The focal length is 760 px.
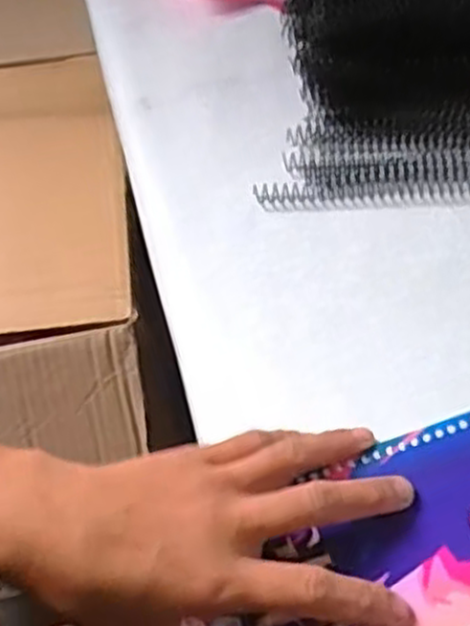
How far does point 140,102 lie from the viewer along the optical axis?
0.534 metres

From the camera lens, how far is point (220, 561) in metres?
0.307

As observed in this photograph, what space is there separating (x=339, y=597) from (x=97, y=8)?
0.486 meters

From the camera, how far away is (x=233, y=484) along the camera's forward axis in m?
0.330

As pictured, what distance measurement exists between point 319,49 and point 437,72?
79 millimetres

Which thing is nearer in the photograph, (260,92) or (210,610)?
(210,610)

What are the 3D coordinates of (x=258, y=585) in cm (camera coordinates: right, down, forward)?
(1.0, 10.6, 30.4)

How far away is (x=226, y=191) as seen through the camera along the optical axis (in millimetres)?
476

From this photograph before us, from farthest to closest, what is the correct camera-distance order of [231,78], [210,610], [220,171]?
[231,78] > [220,171] > [210,610]

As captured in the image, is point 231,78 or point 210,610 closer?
point 210,610

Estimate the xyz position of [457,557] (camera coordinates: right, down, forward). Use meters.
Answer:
(0.097, 0.107, 0.328)

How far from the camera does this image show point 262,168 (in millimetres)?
478

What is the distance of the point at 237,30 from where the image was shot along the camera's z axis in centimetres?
57.3

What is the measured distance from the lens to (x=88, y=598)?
306 millimetres

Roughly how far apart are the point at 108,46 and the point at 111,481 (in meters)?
0.377

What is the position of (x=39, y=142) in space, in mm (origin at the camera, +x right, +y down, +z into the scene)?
(-171, -154, 701)

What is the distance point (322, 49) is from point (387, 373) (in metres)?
0.221

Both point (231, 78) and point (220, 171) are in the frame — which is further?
point (231, 78)

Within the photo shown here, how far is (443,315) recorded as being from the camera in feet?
1.329

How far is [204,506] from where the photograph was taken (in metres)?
0.319

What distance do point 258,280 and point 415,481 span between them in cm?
14.6

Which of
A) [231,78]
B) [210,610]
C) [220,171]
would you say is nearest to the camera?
[210,610]

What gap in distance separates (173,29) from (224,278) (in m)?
0.255
